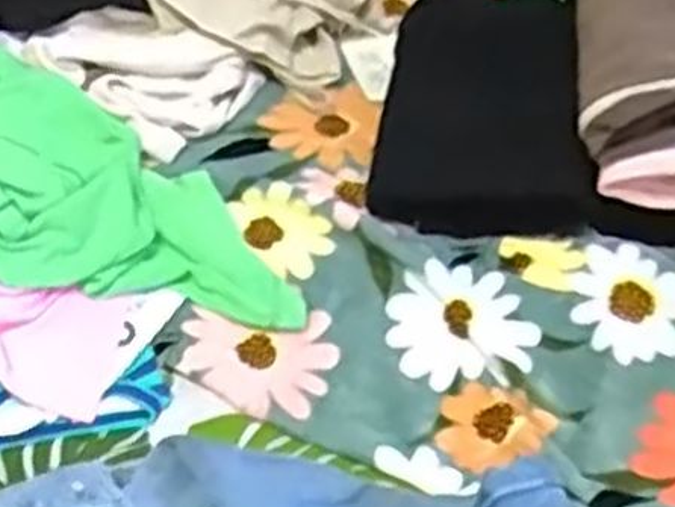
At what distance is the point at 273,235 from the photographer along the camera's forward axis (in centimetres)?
85.6

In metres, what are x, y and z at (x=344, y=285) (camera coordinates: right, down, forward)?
(0.005, 0.024, 0.836)

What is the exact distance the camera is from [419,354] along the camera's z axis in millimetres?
797

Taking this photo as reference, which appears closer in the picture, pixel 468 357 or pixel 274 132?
pixel 468 357

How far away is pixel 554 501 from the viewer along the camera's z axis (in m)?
0.627

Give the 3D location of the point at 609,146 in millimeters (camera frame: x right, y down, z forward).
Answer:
(185, -74, 785)

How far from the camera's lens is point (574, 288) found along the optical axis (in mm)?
824

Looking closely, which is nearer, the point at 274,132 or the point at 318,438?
the point at 318,438

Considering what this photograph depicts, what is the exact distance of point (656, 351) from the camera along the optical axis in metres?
0.787

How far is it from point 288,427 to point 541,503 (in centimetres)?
19.9

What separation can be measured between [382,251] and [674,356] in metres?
0.216

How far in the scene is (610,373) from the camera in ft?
2.553

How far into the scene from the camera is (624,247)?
83.3 cm

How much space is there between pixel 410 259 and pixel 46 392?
11.18 inches

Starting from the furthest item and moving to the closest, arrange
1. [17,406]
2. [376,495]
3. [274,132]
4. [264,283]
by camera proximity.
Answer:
[274,132] > [264,283] > [17,406] > [376,495]

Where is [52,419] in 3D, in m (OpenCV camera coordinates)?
(-0.193, 0.113, 0.740)

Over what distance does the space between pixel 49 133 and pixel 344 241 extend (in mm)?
239

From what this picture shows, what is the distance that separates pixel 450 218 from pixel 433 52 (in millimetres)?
147

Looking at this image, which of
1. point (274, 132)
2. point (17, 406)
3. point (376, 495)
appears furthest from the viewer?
point (274, 132)

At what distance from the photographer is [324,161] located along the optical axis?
3.014 feet

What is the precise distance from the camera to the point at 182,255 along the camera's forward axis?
0.827 meters

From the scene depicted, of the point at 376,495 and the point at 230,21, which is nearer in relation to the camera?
the point at 376,495

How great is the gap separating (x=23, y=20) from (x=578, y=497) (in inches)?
25.07
